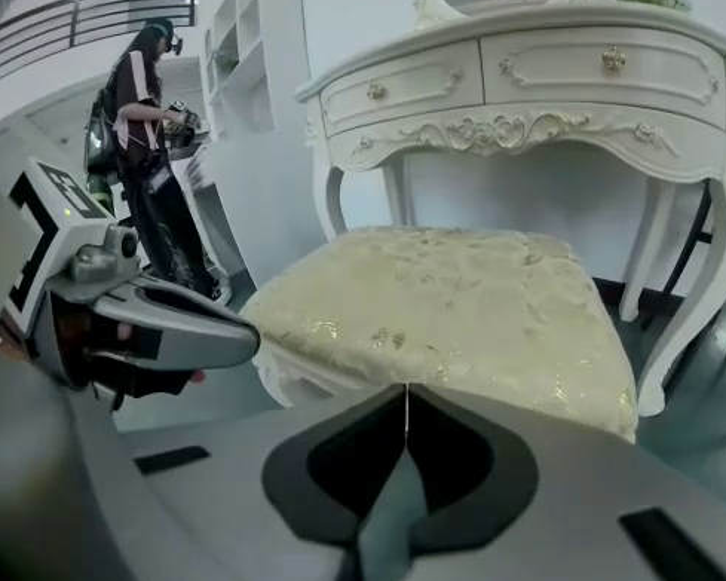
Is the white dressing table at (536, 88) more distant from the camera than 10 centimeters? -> Yes.
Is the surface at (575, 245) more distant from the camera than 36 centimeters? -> Yes.
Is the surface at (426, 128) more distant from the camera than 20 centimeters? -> Yes.
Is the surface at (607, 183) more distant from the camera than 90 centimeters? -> No.
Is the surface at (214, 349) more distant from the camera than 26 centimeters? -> No.
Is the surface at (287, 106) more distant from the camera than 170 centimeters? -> No.
